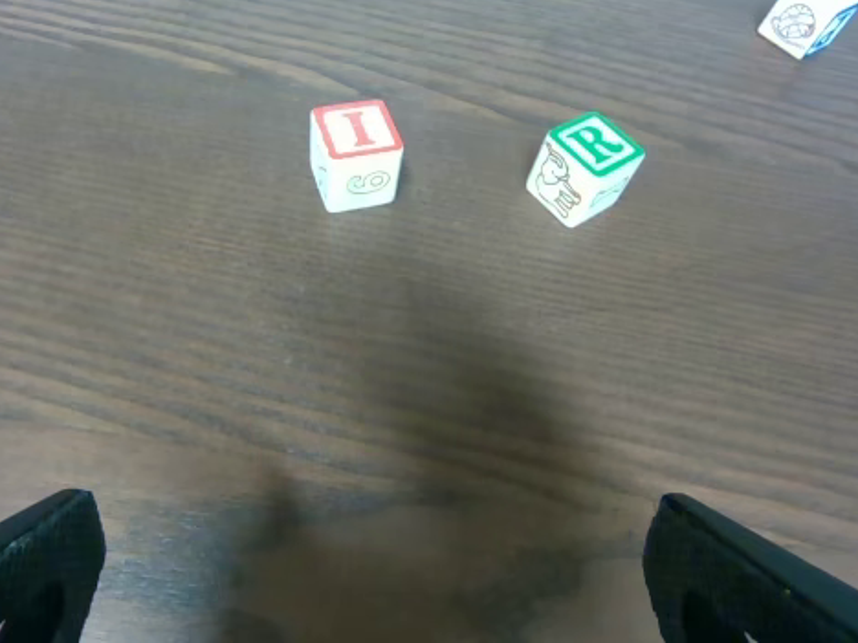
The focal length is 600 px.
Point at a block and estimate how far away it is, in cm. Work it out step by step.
Location: (358, 147)
Endpoints: (349, 102), (364, 207)
Apparent size = √((364 - 349)² + (207 - 102)²) = 106 px
Physical size ≈ 4.1 cm
Depth = focal length · physical size / apparent size = 600 · 4.1 / 106 = 23.2 cm
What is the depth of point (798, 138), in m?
0.29
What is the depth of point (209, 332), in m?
0.21
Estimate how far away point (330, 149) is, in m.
0.22
